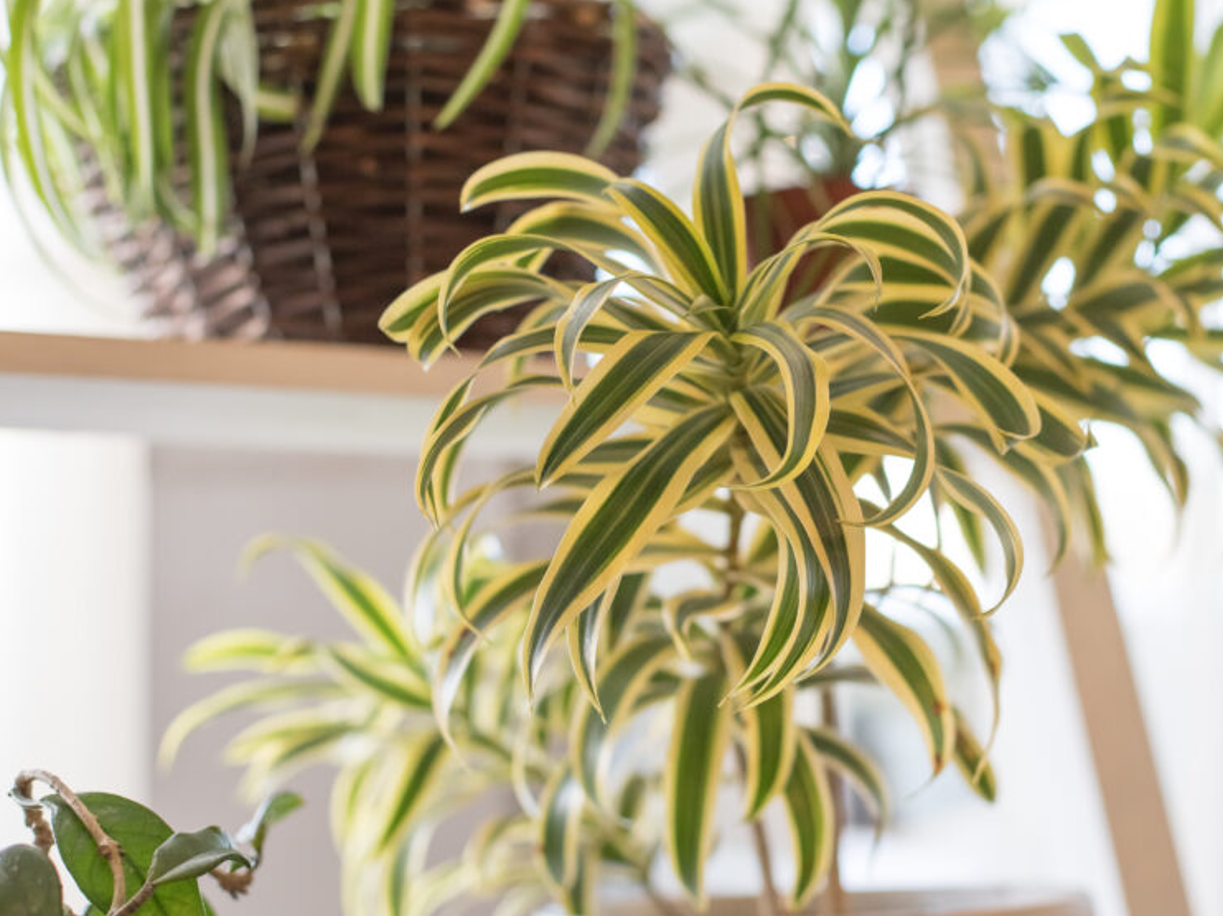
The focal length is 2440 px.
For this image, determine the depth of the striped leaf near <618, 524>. Looks like 78.5 cm.
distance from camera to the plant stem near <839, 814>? 110.3 cm from the camera.
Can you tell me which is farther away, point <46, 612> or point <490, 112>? Point <46, 612>, I'd say.
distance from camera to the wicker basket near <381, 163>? It's roughly 102.0 cm from the lens.
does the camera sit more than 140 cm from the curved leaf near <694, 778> No.
